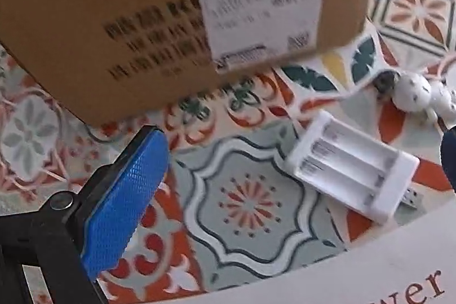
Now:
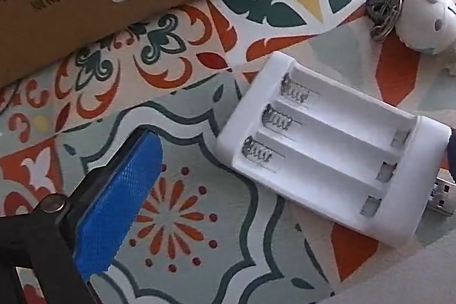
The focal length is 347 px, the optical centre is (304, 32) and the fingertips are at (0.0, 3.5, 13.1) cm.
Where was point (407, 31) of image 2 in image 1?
[398, 100]
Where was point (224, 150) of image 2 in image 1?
[289, 166]
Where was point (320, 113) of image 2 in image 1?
[344, 146]
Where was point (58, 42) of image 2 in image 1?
[168, 94]
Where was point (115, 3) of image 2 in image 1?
[218, 74]
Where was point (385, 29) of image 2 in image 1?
[385, 96]
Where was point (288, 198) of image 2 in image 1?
[324, 193]
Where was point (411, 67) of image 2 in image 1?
[400, 120]
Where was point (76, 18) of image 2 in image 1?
[187, 81]
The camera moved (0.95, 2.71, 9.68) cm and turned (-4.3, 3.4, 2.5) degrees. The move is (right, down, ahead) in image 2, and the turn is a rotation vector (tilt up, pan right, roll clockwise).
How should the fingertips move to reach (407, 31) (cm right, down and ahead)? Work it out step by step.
Match in image 1: (398, 100)
Lens distortion: too large to triangulate
Depth by eye ≈ 13.4 cm
Right of the camera = (x - centre x) × depth / focal length = (407 - 304) × 13.4 / 347 = 4.0 cm
Down from the camera = (y - centre y) × depth / focal length = (31 - 32) × 13.4 / 347 = 0.0 cm
Offset = (right, down, depth) - fingertips = (4.0, 0.0, 13.4) - (0.0, 3.5, 13.1) = (4.0, -3.5, 0.3) cm
Between the fingers? no
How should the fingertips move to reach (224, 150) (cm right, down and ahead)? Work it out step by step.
Match in image 1: (289, 166)
Lens distortion: too large to triangulate
Depth by eye ≈ 11.3 cm
Right of the camera ≈ -2.8 cm
Down from the camera ≈ 4.1 cm
Offset = (right, down, depth) - fingertips = (-2.8, 4.1, 11.3) - (0.0, 3.5, 13.1) = (-2.8, 0.6, -1.8) cm
Between the fingers? maybe
